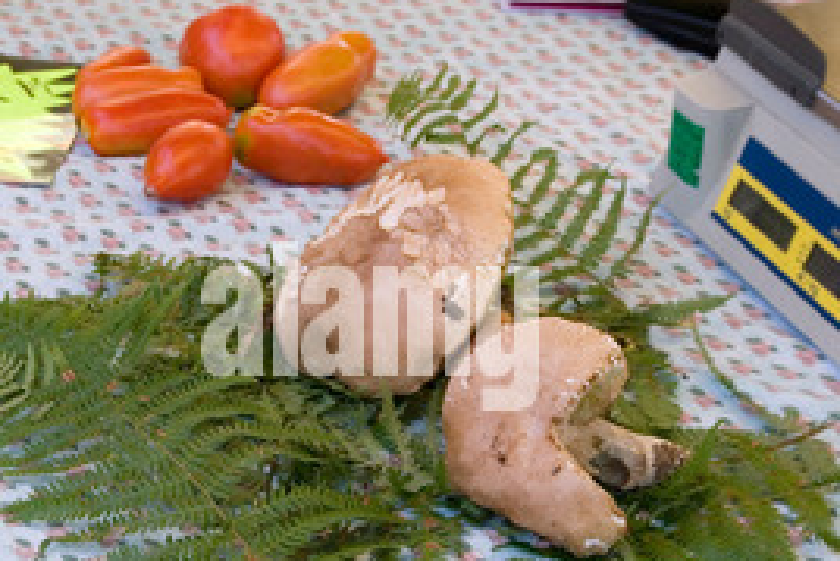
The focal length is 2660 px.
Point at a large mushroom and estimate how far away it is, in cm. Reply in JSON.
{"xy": [550, 434], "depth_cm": 139.9}
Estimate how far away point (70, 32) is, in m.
1.862
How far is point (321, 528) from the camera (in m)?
1.401
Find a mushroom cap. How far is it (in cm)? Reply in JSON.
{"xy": [399, 274], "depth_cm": 144.9}
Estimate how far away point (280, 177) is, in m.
1.694
